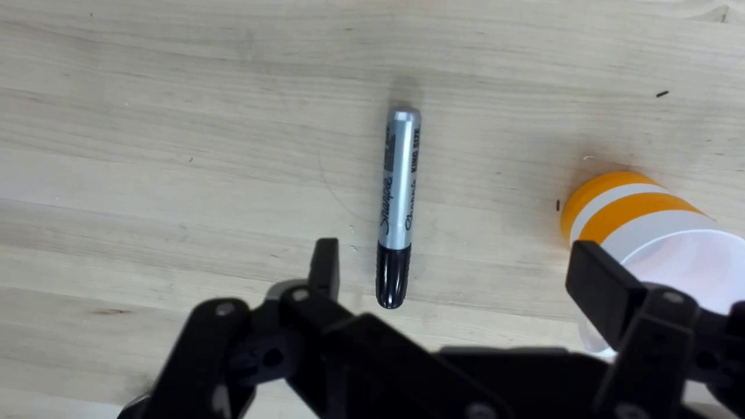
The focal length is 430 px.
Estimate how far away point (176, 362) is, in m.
0.088
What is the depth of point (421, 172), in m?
0.282
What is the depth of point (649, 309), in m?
0.109
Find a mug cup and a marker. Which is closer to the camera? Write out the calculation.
Mug cup: pixel (628, 212), depth ≈ 22.6 cm
Marker: pixel (401, 192), depth ≈ 26.5 cm
Depths: 22.6 < 26.5
Closer: mug cup
